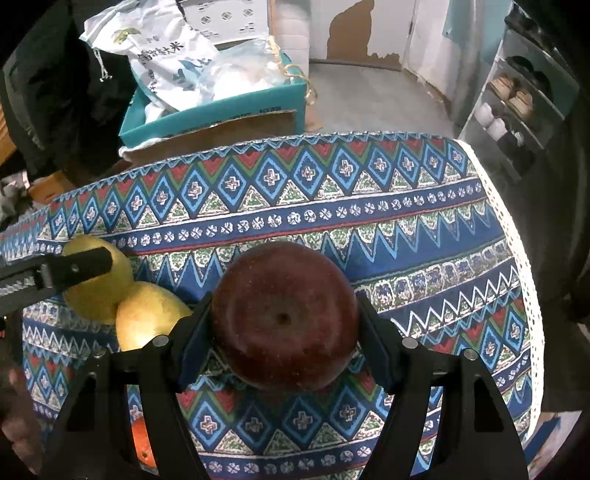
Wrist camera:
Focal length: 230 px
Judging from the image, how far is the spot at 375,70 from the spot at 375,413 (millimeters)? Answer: It comes to 1712 millimeters.
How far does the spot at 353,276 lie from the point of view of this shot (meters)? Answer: Depth: 0.179 meters.
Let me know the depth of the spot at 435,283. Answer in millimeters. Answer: The camera is 165 millimeters from the spot at 435,283.
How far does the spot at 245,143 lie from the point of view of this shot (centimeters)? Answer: Depth: 21.5 centimeters.
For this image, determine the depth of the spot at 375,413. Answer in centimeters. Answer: Close to 12.6 centimeters.
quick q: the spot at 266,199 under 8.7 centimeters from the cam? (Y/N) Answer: N
